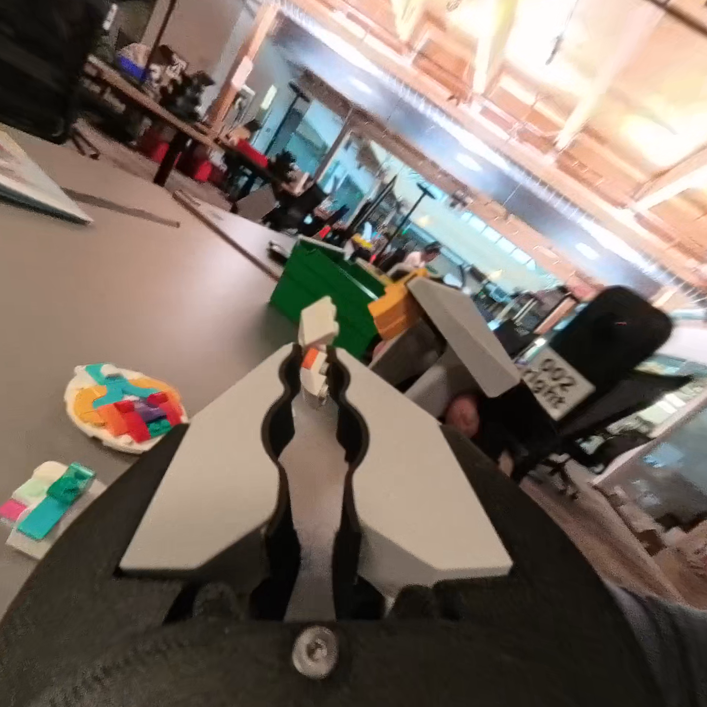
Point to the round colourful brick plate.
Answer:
(125, 406)

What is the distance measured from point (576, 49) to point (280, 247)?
199.71 inches

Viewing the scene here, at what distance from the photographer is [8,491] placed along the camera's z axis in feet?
0.440

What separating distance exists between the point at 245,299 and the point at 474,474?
479 millimetres

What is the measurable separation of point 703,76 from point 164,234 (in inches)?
191.99

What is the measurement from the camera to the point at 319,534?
0.754 ft

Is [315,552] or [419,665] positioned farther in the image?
[315,552]

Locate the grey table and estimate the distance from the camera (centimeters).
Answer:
(8, 301), 22.0 centimeters

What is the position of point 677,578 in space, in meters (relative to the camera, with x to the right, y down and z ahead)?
(3.199, 2.276, 3.999)

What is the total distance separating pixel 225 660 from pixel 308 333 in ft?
0.358

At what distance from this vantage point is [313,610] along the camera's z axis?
0.181m

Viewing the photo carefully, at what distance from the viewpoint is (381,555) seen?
67 mm

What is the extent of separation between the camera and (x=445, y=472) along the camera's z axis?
82 mm

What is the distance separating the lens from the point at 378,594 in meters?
0.190

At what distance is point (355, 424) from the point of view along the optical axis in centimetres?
9.9

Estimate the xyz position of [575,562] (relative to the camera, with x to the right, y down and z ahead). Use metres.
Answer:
(0.037, 0.035, 0.066)

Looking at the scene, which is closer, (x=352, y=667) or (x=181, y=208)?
(x=352, y=667)

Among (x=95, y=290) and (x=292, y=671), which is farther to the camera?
(x=95, y=290)

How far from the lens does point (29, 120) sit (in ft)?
5.350
